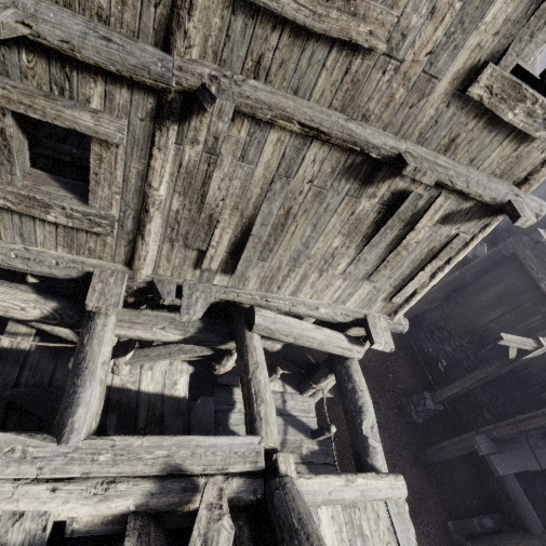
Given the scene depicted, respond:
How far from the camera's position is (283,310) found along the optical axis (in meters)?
5.92

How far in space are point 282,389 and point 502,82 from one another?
677 cm

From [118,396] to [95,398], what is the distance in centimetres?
310

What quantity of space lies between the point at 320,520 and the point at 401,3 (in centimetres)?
537

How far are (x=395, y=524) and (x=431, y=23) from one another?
577 cm

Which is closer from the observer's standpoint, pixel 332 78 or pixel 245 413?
pixel 332 78

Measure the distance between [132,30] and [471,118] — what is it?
3529 millimetres

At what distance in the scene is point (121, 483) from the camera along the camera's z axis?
3.16 meters

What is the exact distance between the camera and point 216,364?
6931 mm

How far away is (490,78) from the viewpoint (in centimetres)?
367

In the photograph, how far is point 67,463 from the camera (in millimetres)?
3076

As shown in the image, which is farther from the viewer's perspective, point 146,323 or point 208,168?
point 146,323

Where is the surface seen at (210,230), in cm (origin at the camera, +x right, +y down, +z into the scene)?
(-83, -53, 450)

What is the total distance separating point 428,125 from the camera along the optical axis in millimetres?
4032

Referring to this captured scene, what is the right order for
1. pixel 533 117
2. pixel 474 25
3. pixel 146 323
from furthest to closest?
pixel 146 323, pixel 533 117, pixel 474 25

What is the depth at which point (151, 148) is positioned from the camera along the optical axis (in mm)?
3726

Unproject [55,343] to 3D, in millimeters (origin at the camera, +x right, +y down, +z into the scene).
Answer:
(-4402, 1432, 6617)

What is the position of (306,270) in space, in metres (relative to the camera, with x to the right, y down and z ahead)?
(0.50, -0.01, 5.39)

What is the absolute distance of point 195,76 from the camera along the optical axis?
3.22m

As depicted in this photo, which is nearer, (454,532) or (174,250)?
(174,250)

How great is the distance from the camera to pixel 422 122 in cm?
399

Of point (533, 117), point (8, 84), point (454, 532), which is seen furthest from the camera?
point (454, 532)

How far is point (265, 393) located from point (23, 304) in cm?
363
